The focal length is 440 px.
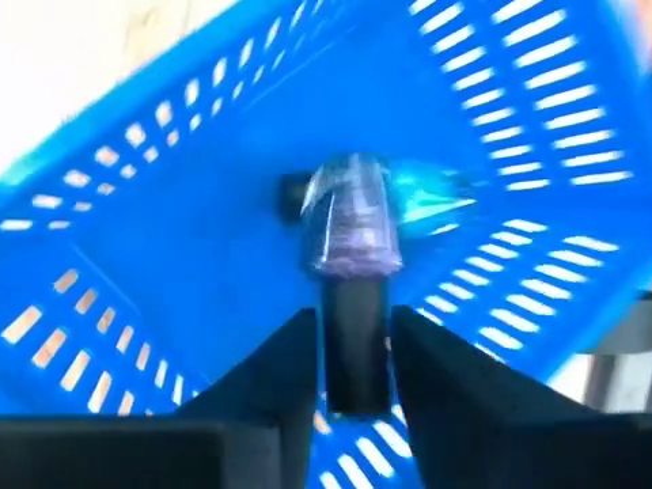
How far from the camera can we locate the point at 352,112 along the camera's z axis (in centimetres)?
14.4

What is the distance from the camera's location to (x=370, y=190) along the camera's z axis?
0.322ft

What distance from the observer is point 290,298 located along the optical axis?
0.471 feet

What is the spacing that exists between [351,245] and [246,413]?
4.3cm

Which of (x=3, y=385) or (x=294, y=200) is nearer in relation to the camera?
(x=3, y=385)

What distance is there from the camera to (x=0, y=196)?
0.07 metres

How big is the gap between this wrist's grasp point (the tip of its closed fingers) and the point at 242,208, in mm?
52

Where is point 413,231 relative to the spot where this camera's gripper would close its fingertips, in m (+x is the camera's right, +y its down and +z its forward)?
(0.022, -0.024, 0.042)

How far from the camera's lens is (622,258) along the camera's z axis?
0.407 feet

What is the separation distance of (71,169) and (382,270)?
64 mm

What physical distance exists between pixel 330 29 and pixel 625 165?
0.301ft

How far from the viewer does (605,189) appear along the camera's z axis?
132 mm

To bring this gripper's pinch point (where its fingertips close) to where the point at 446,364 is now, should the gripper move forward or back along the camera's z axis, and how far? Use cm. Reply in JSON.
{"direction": "back", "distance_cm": 3.6}

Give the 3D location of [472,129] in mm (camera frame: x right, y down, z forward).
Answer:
(51, -40, 154)

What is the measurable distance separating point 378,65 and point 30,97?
0.10 m

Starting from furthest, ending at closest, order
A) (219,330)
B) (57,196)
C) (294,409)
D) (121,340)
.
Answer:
(219,330) > (121,340) > (57,196) > (294,409)

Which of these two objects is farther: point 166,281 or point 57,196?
point 166,281

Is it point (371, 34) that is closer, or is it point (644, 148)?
point (644, 148)

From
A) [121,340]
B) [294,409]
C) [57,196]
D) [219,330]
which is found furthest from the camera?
[219,330]

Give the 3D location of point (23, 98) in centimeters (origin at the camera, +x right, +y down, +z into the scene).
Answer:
(-8.4, -4.1, 12.0)

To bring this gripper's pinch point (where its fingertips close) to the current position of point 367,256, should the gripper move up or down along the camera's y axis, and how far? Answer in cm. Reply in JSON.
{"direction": "up", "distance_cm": 1.8}

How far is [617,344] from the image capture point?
21.0 centimetres

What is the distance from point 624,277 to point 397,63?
0.309ft

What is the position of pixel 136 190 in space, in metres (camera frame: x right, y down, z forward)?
(-0.054, -0.015, 0.124)

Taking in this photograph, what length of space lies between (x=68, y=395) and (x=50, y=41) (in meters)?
0.10

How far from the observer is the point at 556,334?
119 mm

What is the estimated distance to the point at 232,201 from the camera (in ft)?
0.44
